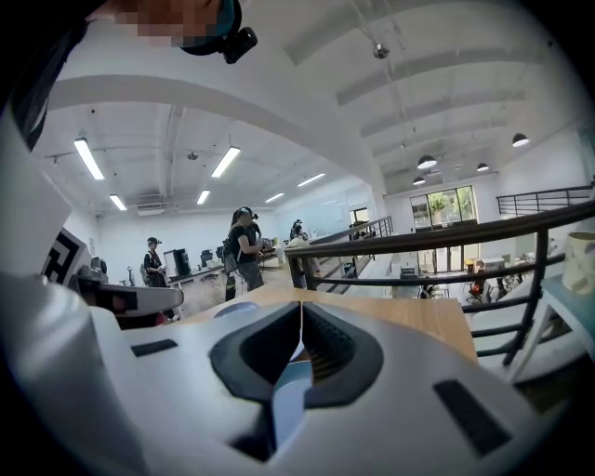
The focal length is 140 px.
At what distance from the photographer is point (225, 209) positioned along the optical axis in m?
5.188

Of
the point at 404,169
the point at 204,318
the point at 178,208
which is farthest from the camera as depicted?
the point at 404,169

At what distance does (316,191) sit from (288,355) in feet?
18.252

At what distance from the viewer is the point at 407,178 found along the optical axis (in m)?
4.687

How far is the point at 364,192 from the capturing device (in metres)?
4.670

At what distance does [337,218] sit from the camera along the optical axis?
4955mm

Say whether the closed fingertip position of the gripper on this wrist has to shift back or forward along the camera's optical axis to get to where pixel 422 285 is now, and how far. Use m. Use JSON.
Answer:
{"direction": "forward", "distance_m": 0.414}

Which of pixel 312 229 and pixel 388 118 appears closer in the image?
pixel 388 118

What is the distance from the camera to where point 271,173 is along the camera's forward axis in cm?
465.5

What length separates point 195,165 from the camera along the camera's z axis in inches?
116.07

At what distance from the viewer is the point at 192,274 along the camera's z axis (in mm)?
1986

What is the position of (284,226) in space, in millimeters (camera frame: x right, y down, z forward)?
(-768, -285, 5654)

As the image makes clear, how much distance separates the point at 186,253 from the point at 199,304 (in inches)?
45.68

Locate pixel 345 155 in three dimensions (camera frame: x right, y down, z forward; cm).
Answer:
(72.4, -132.2, 213.9)

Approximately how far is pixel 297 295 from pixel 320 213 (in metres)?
4.600

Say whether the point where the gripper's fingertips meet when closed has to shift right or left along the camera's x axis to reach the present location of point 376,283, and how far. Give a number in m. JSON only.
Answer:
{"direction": "right", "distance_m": 0.400}

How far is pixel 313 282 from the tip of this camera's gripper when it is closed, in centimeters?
87.5

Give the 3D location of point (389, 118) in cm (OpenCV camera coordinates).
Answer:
(210.6, -280.6, 249.2)

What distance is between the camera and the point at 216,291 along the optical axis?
3007mm

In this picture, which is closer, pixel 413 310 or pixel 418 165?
pixel 413 310

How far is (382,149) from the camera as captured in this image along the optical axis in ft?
11.881

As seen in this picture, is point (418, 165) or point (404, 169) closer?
point (418, 165)

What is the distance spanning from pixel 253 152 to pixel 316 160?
208.5 centimetres

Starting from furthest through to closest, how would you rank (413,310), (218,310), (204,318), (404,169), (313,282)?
(404,169), (313,282), (218,310), (204,318), (413,310)

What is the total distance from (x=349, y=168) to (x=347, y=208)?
2.456 metres

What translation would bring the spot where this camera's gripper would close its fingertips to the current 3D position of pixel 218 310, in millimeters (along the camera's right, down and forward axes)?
(-502, 413, 601)

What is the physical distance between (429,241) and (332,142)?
188.3 cm
